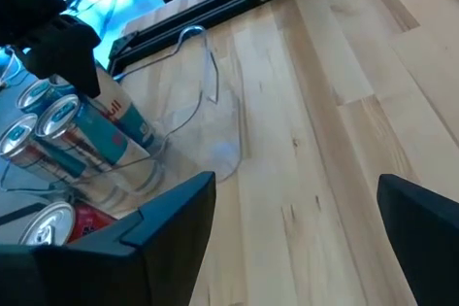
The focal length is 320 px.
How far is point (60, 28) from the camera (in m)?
0.27
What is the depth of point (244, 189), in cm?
34.7
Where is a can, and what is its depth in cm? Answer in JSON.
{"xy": [74, 126], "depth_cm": 30.2}
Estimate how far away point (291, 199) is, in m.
0.32
